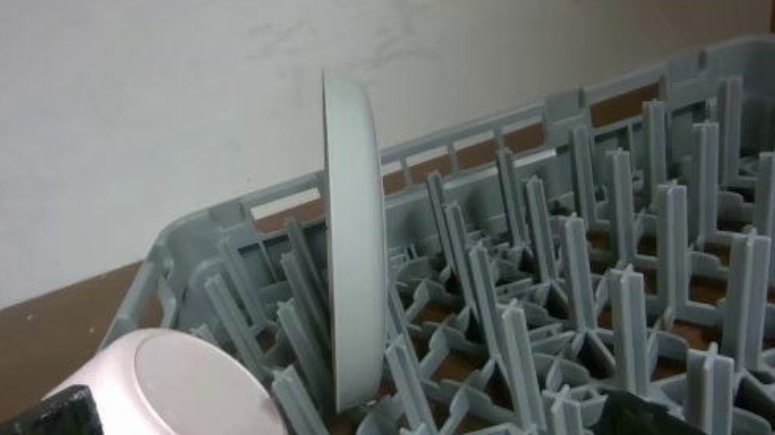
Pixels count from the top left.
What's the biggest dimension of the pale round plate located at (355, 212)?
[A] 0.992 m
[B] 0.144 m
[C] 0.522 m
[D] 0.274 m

B

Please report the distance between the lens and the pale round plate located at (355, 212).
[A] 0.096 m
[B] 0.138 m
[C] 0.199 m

C

